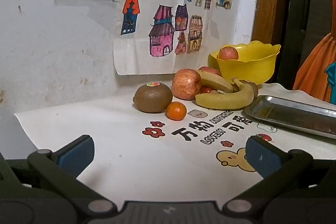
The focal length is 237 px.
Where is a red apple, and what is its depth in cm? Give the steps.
Position in the image: (186, 83)
Endpoints: (184, 99), (189, 68)
Apparent span = sqrt((189 - 184)^2 + (99 - 68)^2) = 31 px
Actual span ≈ 6.6 cm
Depth = focal length * actual span / apparent span = 237 * 6.6 / 31 = 50.5 cm
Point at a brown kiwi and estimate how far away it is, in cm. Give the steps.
Position in the image: (153, 98)
Endpoints: (133, 97), (172, 97)
Apparent span = 172 - 133 = 39 px
Actual span ≈ 6.7 cm
Depth = focal length * actual span / apparent span = 237 * 6.7 / 39 = 40.7 cm
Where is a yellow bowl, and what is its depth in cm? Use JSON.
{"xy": [251, 66], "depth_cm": 62.7}
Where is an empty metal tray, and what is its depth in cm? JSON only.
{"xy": [308, 119], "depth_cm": 46.3}
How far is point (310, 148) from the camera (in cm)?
33.6
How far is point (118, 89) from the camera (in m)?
0.452
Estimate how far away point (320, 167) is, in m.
0.080
